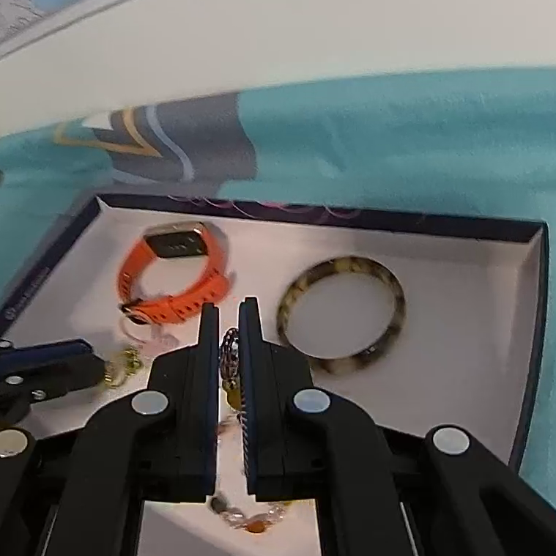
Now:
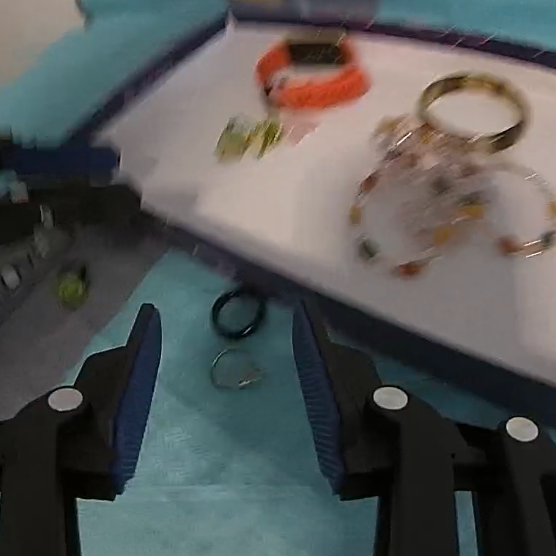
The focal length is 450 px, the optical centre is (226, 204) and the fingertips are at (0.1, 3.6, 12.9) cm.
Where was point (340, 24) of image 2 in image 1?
[199, 207]
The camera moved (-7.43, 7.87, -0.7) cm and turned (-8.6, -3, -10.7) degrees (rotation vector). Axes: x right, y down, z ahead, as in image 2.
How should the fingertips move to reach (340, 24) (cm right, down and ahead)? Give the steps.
Same point in image 1: (199, 207)
Lens distortion: too large to triangulate
Depth by eye: about 27.5 cm
Right of the camera: about 7.6 cm
Down from the camera: about -11.9 cm
Offset = (right, down, depth) - fingertips = (7.6, -11.9, 27.5) - (0.1, 3.6, 12.9) = (7.5, -15.5, 14.6) cm
Between the fingers? no
